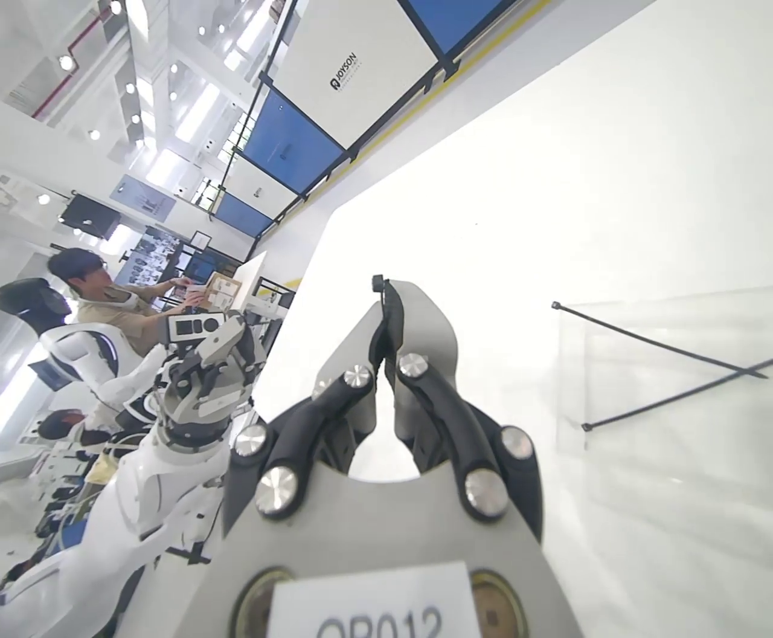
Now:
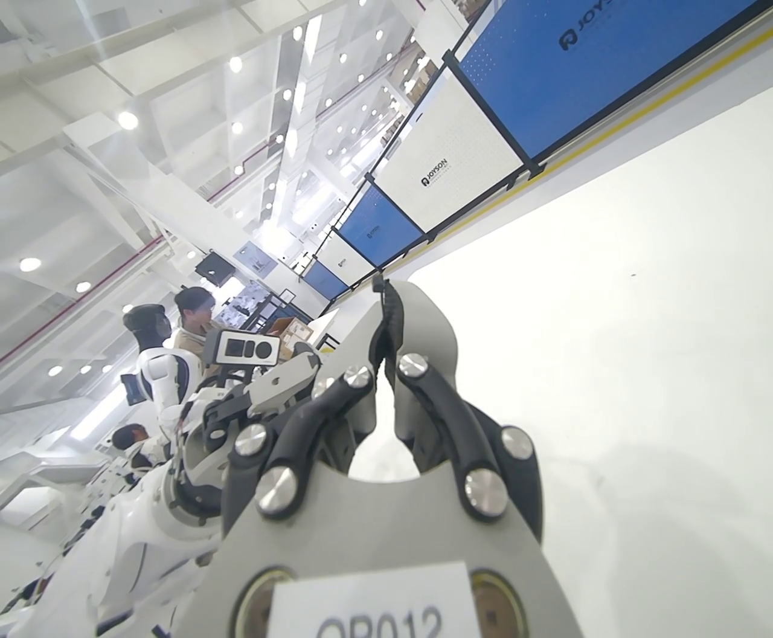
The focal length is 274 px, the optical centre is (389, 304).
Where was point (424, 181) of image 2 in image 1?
[333, 83]
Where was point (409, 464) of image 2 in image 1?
hidden
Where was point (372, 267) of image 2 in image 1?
[294, 194]
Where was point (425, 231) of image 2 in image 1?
[345, 147]
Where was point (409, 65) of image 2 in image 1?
out of view
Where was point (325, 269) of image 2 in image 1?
[239, 201]
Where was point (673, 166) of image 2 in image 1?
[519, 125]
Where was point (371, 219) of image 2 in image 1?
[280, 134]
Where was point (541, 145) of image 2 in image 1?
[454, 38]
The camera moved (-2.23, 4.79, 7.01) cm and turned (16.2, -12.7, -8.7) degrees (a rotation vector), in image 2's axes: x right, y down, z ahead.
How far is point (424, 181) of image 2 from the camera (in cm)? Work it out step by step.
Match in image 1: (333, 83)
Lens distortion: small
Without the rotation = (333, 83) rotated by (-16.2, 12.7, 8.7) degrees = (422, 190)
Shift in y = 190 - 181 = 9 px, too small to triangulate
Depth ≈ 278.5 cm
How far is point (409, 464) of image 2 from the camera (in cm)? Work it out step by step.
Match in image 1: hidden, so can't triangulate
Depth ≈ 30.2 cm
